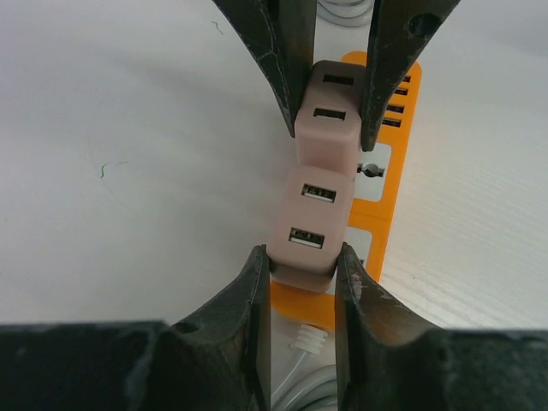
Q1. Tell me if the strip near (392, 173) is nearer to the camera than 8.2 centimetres.
A1. No

Q2. Tell me if the spot at (223, 142) is nearer to the camera than 20 centimetres.
A2. No

Q3. Tell me if the spot at (490, 250) is nearer to the camera than 9 centimetres.
A3. No

Q4. Tell me if the spot at (178, 128) is nearer to the camera than 14 centimetres.
A4. No

Q5. Tell me if the spot at (448, 22) is nearer to the camera than 12 centimetres.
A5. No

Q6. Tell me if the spot at (547, 302) is nearer to the camera than 40 centimetres.
A6. Yes

